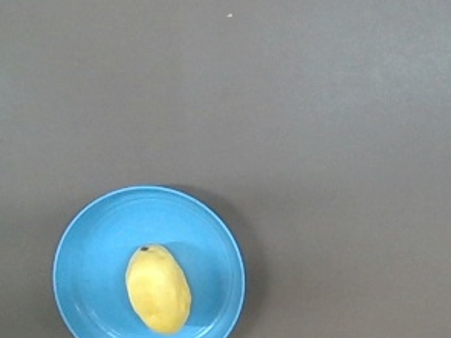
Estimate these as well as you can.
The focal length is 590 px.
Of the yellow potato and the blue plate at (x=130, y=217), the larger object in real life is the blue plate.
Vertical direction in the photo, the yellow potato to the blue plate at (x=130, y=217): up.
